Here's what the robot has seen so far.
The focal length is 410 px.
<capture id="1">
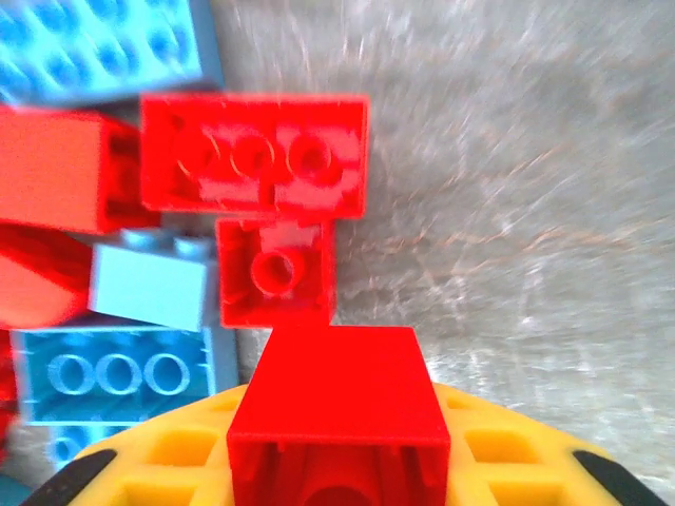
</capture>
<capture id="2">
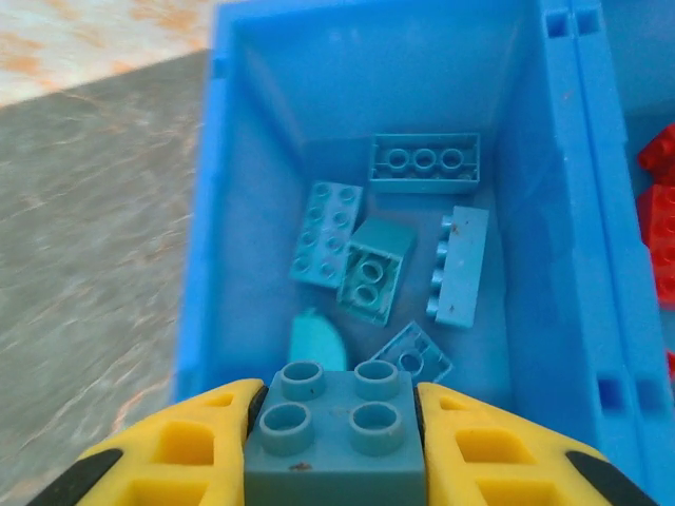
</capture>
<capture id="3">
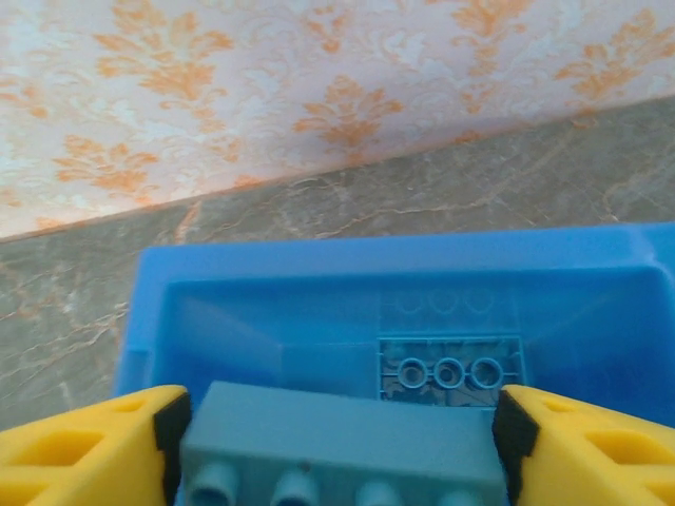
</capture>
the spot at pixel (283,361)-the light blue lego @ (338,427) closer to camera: The light blue lego @ (338,427).
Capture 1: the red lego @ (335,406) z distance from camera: 0.061 metres.
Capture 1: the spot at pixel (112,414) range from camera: 0.129 metres.
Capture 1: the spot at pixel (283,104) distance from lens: 0.112 metres.
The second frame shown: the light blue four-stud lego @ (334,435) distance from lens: 0.069 metres.
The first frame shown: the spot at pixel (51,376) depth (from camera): 0.133 metres.
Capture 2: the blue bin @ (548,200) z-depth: 0.158 metres.
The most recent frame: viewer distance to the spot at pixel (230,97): 0.202 metres.
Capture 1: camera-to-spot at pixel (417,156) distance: 0.132 metres.
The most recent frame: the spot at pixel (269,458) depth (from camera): 0.075 metres.
